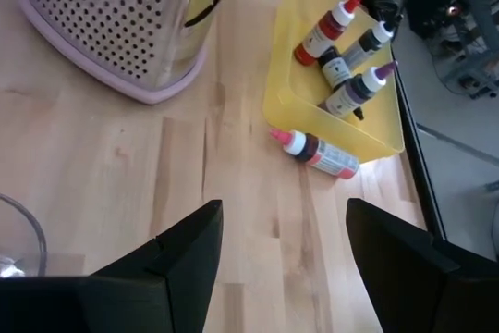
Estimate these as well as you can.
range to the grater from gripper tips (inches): 8.0
